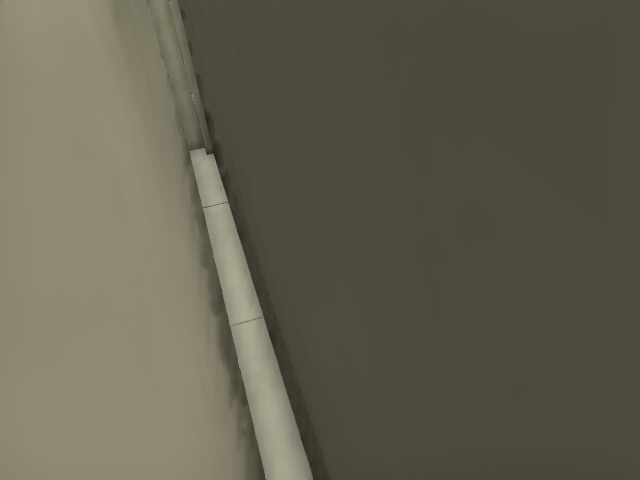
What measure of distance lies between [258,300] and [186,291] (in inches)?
42.66

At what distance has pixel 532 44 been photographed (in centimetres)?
9.0

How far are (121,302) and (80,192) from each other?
3.8 centimetres

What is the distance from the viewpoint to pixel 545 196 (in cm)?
9.8

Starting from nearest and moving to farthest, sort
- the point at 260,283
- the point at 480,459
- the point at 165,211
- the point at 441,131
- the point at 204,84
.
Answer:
1. the point at 441,131
2. the point at 480,459
3. the point at 165,211
4. the point at 260,283
5. the point at 204,84

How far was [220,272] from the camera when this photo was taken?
1.556 meters

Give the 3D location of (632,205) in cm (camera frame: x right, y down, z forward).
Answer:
(5.0, -0.6, 7.8)

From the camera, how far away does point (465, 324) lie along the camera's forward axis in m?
0.147

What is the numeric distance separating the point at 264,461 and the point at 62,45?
108.0 cm

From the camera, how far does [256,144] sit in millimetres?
541

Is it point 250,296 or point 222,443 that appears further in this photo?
point 250,296

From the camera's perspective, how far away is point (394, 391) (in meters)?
0.244

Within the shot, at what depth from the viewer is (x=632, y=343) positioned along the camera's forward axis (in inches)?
3.36

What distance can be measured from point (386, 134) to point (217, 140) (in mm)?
1339

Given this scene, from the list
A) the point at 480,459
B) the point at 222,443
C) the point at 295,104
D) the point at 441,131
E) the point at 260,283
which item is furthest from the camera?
the point at 260,283

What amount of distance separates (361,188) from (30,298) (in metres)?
0.147

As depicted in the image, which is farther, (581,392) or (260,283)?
(260,283)

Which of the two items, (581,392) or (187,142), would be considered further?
(187,142)

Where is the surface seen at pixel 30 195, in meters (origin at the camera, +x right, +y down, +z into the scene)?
(-0.061, -0.009, 0.102)

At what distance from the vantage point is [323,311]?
38.9 cm

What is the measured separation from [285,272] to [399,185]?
42.1 cm

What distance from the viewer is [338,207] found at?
260 mm

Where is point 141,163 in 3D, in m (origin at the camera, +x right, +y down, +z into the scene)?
(-0.113, -0.049, 0.307)
